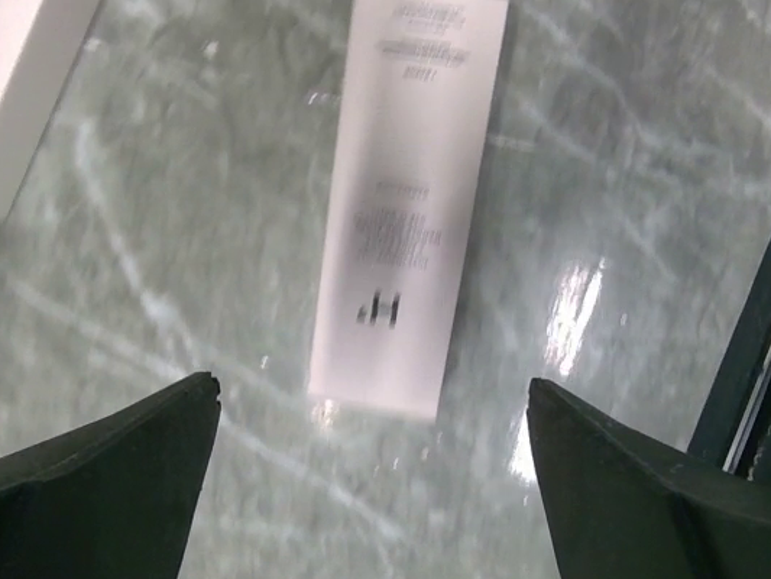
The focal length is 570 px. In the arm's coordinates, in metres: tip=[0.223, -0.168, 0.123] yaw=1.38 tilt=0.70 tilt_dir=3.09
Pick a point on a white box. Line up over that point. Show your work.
White box: pixel (9, 28)
Going straight down, the gripper lands at: (406, 324)
Error right in the picture ≈ -0.158 m
Error up in the picture ≈ 0.116 m
Picture right, in the arm's axes = (cos(yaw), sin(yaw)) = (cos(1.38), sin(1.38)) = (0.190, 0.982)
Picture up, in the arm's axes = (-sin(yaw), cos(yaw)) = (-0.982, 0.190)
Move = error right * picture right + error up * picture up = -0.158 * (0.190, 0.982) + 0.116 * (-0.982, 0.190) = (-0.144, -0.133) m
Goal = tip + move = (0.223, -0.168) + (-0.144, -0.133) = (0.079, -0.301) m
Distance to move = sqrt((-0.144)^2 + (-0.133)^2) = 0.196 m
Lined up before the move (within 0.02 m)? 0.196 >= 0.02, so no
